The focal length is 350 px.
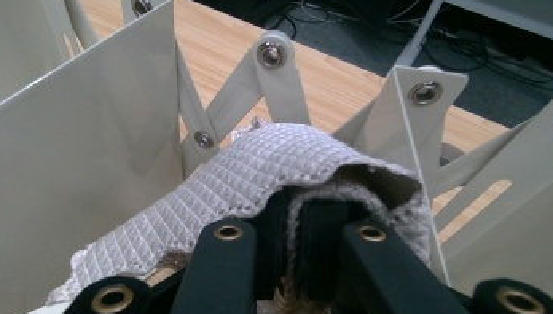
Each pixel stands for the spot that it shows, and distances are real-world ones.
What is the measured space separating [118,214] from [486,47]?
6.742ft

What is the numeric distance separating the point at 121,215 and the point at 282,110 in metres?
0.084

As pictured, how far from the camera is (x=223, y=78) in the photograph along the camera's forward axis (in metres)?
0.336

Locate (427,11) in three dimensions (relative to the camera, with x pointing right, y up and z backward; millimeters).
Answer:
(639, 615, -1531)

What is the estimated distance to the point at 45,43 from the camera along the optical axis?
0.158 meters

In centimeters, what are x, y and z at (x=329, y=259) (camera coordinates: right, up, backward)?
(1.2, -2.4, -8.2)

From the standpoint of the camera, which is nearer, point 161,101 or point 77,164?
point 77,164

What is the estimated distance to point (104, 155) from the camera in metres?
0.116

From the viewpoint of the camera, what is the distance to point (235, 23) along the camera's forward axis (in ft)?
1.336

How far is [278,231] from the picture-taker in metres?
0.083

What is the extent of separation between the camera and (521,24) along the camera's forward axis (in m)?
1.412

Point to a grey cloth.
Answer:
[233,192]

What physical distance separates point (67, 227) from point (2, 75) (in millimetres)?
100

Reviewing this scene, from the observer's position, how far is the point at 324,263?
82 millimetres

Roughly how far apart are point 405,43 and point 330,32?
35.8 centimetres

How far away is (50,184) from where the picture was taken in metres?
0.100

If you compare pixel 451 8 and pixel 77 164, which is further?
pixel 451 8
